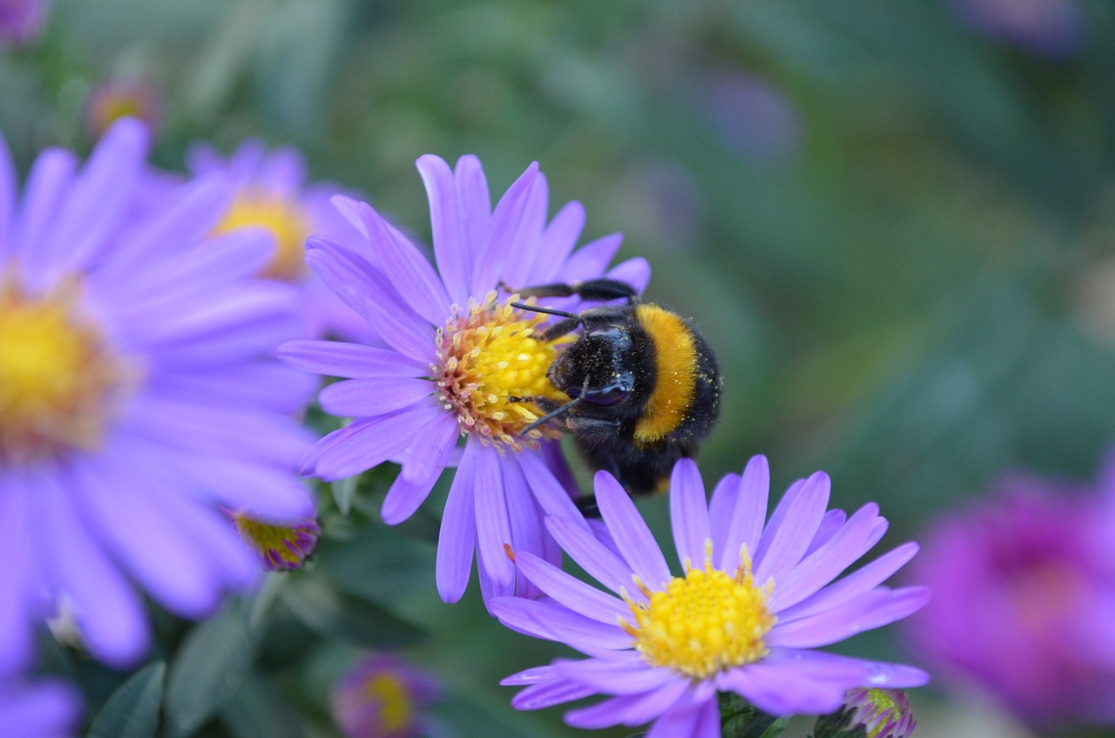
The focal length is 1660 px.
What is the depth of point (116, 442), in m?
0.095
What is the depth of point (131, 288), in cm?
9.8
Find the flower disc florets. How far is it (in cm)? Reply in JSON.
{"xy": [495, 371], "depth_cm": 12.1}
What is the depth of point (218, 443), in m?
0.094
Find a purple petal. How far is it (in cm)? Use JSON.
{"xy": [90, 582], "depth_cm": 8.8}
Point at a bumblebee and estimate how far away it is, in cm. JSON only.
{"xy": [628, 383], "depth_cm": 11.8}
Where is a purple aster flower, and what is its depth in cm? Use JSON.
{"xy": [454, 362], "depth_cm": 11.9}
